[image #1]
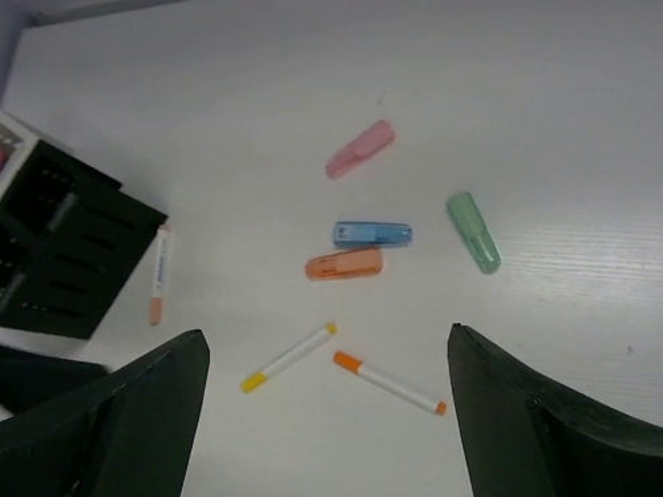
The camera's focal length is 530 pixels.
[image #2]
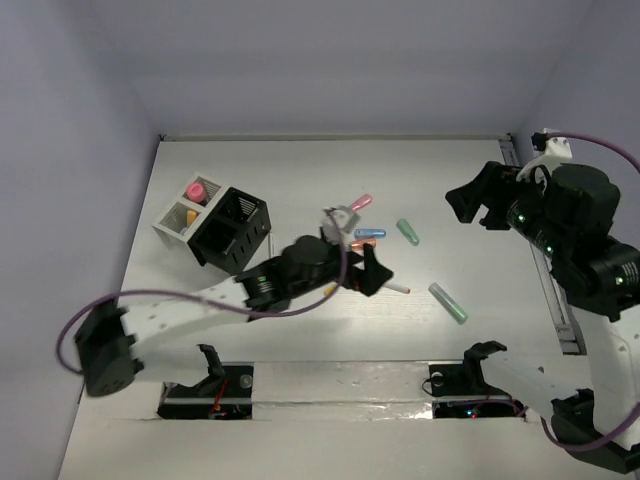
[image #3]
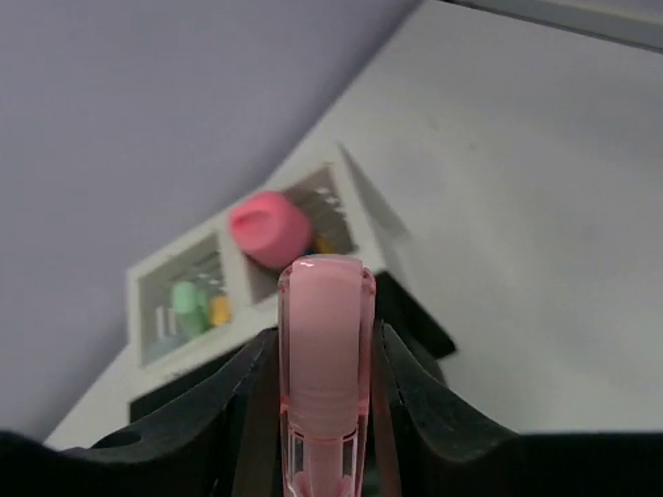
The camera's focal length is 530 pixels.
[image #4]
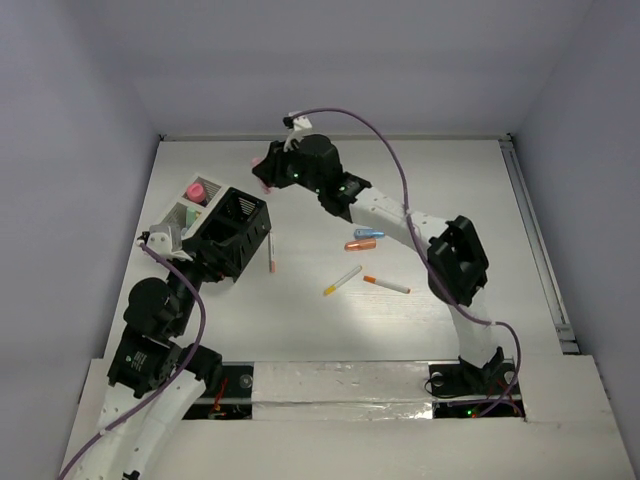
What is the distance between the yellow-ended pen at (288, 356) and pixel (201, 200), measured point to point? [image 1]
About 23.7 cm.
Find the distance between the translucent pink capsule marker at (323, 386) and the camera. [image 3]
14.2 cm from the camera.
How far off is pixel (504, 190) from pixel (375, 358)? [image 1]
Close to 21.3 cm.
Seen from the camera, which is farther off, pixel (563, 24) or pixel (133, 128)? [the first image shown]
Pixel (133, 128) is further away.
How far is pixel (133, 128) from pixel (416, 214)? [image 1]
43.0 cm or so.
